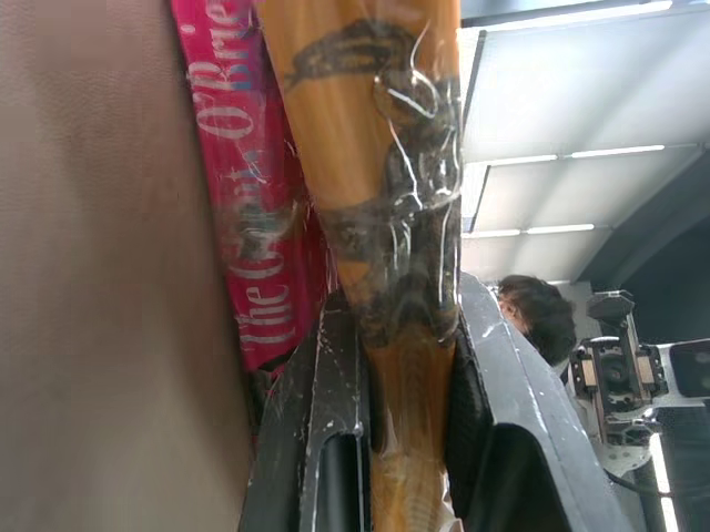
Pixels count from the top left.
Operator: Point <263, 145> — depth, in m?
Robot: 0.093 m.
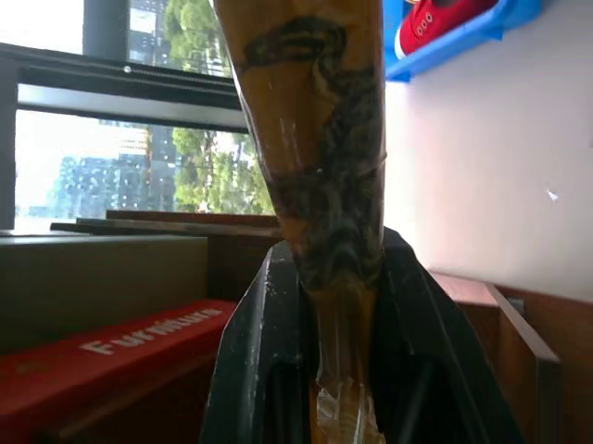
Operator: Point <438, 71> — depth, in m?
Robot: 0.468 m.
